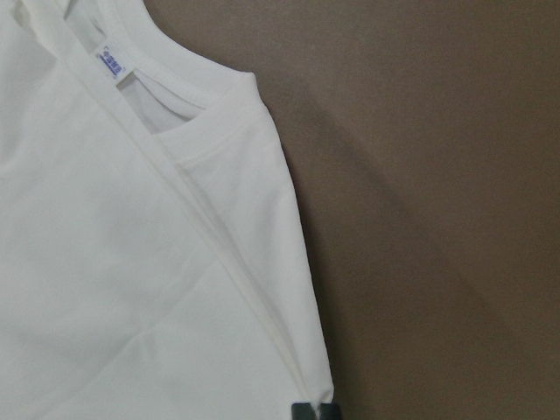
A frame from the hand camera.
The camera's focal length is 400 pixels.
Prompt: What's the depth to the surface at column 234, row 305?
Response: around 20.1cm

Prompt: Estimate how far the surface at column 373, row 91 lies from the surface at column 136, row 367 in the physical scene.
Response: around 19.9cm

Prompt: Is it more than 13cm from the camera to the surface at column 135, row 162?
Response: yes

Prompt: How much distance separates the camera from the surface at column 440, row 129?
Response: around 21.0cm

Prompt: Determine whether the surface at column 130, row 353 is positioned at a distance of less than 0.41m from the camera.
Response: yes

